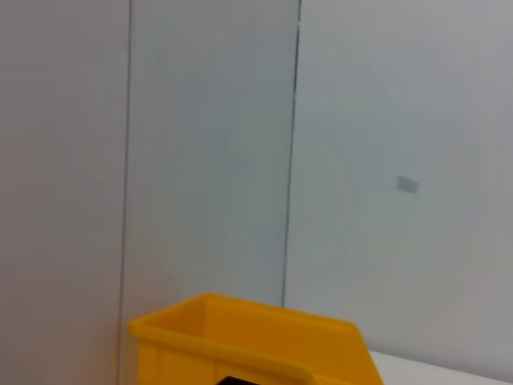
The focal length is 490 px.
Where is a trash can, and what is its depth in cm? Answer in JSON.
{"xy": [241, 338], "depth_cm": 53.1}
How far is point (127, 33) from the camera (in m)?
0.47
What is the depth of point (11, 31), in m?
0.37
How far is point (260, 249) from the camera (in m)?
0.74
